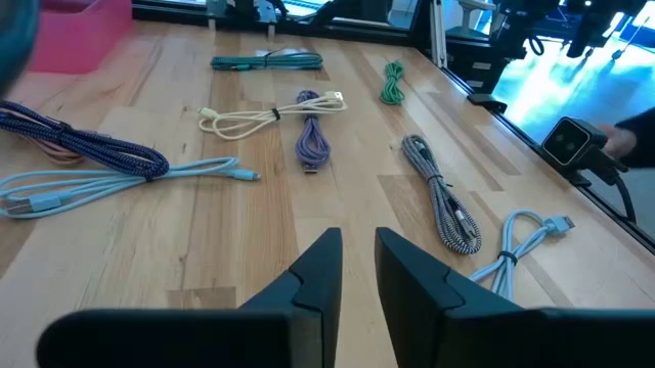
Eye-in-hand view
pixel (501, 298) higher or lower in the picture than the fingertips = lower
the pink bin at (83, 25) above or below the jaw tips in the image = above
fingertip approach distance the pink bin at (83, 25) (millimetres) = 316
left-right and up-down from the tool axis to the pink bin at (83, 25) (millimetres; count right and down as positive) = [-291, -102]
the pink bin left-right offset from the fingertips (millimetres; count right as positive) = -291
